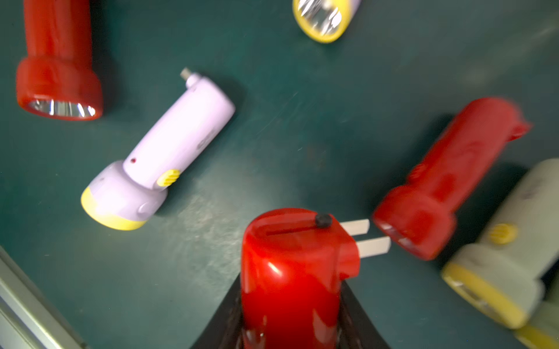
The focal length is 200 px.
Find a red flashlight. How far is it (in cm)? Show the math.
Location: (414, 217)
Edges: (398, 243), (504, 100)
Size in pixels = √((504 - 398)² + (243 - 100)²) = 178 px
Real size ≈ 12.0 cm
Distance = focal length × real size / size in pixels = 200 × 12.0 / 178 = 13.5 cm
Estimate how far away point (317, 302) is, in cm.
6.4
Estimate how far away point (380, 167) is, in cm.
17.5
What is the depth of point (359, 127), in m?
0.18
